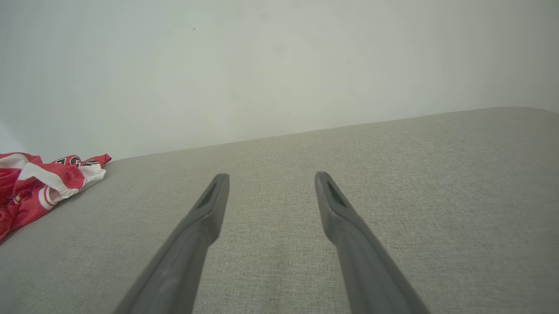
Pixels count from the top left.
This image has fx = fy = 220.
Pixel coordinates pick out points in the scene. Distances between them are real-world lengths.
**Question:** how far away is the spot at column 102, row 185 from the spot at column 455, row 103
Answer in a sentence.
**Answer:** The direct distance between the spot at column 455, row 103 and the spot at column 102, row 185 works out to 0.820m.

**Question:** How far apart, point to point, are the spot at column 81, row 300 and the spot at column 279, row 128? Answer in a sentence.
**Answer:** The distance from the spot at column 81, row 300 to the spot at column 279, row 128 is 0.534m.

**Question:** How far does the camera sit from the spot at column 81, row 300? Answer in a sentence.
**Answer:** The camera is separated from the spot at column 81, row 300 by 0.214m.

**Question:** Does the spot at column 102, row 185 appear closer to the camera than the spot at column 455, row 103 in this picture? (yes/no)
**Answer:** yes

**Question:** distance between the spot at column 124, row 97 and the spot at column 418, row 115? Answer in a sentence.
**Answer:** Going straight from the spot at column 124, row 97 to the spot at column 418, row 115 covers 0.852m.

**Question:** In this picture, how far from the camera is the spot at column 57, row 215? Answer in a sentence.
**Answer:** The depth of the spot at column 57, row 215 is 0.372m.

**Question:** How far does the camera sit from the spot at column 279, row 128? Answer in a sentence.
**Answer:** Along the camera's viewing axis, the spot at column 279, row 128 is 0.631m out.

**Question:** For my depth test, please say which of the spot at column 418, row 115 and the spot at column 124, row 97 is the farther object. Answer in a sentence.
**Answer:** Depth comparison of the spot at column 418, row 115 and the spot at column 124, row 97: the farther is the spot at column 124, row 97.

